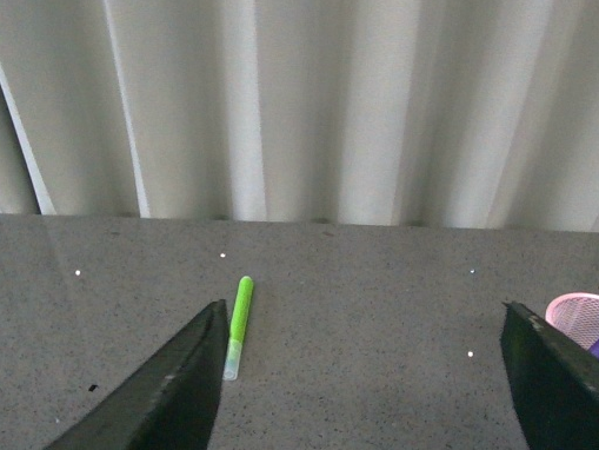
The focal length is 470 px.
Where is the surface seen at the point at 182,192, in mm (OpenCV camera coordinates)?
(-162, -45, 663)

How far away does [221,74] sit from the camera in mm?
572

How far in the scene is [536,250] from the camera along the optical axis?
2.044 ft

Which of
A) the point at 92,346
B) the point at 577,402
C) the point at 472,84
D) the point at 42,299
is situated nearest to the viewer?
the point at 577,402

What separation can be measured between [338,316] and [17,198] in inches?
18.92

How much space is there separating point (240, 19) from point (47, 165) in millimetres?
318

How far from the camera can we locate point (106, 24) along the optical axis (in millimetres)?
522

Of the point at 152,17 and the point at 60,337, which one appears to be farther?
the point at 152,17

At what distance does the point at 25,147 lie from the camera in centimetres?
59.8

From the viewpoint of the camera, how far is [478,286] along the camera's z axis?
552mm

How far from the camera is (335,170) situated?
645 millimetres

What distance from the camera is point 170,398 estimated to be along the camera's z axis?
2.80 inches

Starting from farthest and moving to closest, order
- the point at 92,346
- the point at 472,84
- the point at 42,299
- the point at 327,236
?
the point at 327,236, the point at 472,84, the point at 42,299, the point at 92,346

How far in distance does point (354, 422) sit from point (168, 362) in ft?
1.172

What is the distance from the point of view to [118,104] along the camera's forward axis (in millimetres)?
589

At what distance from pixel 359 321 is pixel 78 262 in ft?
1.129

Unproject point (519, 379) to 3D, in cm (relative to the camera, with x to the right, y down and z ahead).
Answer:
(4.3, 3.0, 9.0)

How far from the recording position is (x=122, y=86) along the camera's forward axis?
54.8cm

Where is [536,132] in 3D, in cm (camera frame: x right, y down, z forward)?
(30.8, -12.0, 59.5)

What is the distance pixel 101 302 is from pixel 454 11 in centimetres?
51.0

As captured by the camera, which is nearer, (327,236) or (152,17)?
(152,17)

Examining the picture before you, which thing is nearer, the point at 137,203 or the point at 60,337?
the point at 60,337

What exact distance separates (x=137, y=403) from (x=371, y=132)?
1.804ft
